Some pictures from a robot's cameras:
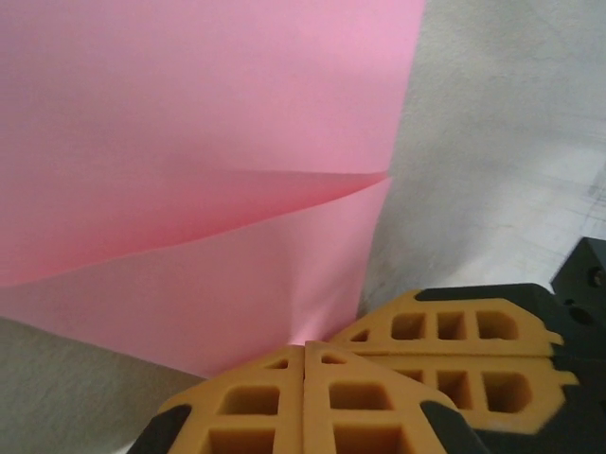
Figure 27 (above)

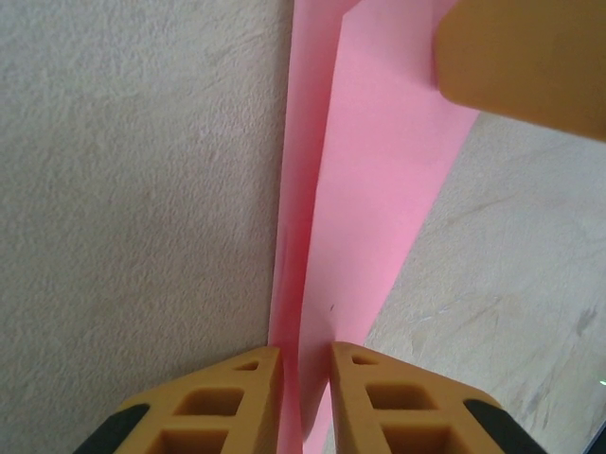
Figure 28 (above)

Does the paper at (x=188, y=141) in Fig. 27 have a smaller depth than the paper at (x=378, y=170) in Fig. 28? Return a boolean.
true
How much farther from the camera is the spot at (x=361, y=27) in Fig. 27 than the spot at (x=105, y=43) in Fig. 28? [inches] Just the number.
0.8
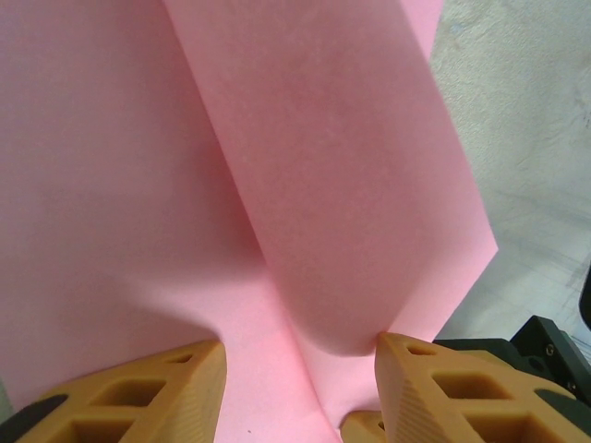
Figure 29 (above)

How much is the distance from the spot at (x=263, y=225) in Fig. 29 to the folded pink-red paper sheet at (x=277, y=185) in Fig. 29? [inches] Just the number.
0.4
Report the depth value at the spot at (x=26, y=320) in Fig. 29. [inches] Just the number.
2.4
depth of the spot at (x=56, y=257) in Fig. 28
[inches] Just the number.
2.5
